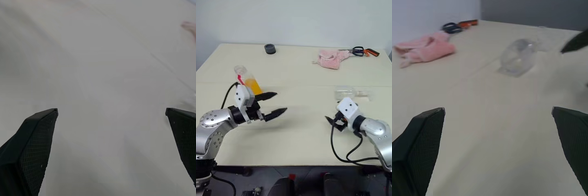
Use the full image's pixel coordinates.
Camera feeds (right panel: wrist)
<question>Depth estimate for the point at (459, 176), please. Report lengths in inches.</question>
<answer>7.3 inches.</answer>
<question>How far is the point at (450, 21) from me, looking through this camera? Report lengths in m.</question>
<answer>0.752 metres.</answer>
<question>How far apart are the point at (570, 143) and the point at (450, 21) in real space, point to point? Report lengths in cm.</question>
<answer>80.5 centimetres.</answer>
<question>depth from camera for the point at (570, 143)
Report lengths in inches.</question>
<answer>3.3 inches.</answer>
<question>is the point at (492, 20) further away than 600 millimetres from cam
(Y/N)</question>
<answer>Y.</answer>
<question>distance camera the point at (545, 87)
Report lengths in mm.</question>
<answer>322 millimetres.</answer>
